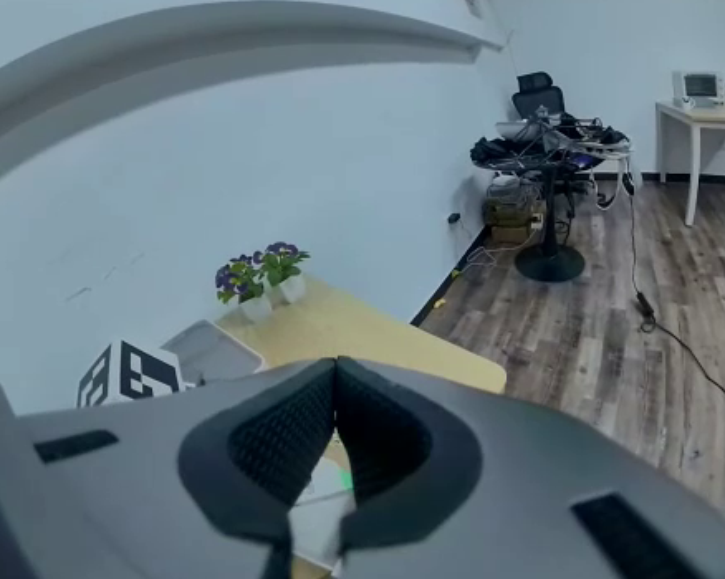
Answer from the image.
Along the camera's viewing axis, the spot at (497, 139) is 1106 millimetres out.
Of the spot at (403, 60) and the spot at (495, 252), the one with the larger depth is the spot at (495, 252).
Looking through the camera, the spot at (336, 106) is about 719 millimetres away.
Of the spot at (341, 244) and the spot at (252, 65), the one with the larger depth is the spot at (341, 244).
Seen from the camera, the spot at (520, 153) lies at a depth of 1022 millimetres.
